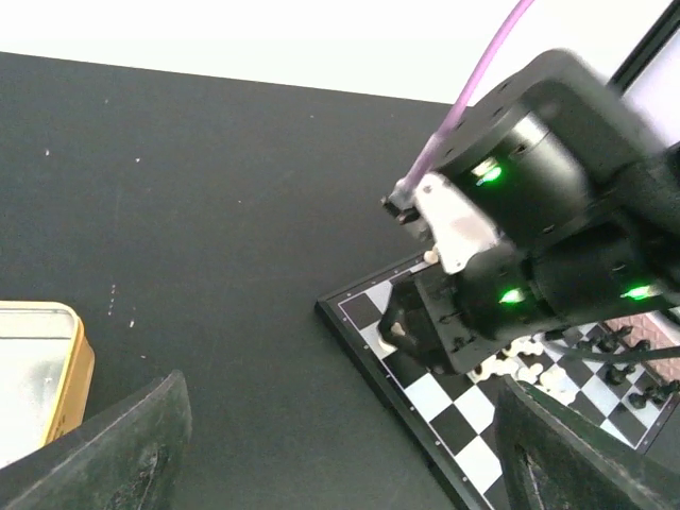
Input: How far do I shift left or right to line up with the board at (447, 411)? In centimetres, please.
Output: Should be 8.5 centimetres to the right.
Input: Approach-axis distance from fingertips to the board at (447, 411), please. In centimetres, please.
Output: Around 18.7 centimetres forward.
